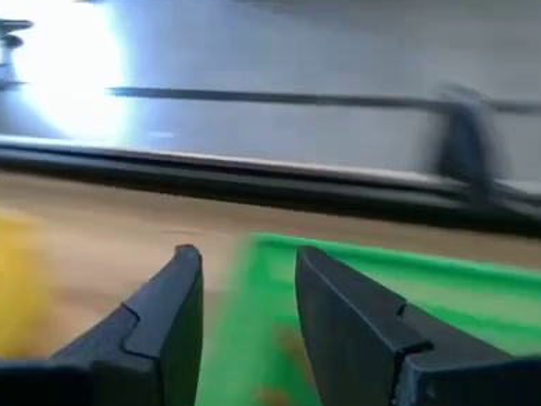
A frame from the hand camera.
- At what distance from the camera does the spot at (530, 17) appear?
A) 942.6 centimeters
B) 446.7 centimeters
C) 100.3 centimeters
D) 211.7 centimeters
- D
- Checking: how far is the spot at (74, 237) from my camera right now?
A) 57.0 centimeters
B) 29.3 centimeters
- B
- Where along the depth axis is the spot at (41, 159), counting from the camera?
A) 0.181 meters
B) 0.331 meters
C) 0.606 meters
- B
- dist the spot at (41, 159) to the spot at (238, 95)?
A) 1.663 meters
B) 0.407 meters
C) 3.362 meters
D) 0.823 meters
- A
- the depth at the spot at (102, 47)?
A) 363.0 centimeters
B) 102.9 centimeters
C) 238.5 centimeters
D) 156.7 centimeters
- C
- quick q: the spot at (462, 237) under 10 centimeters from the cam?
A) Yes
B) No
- B
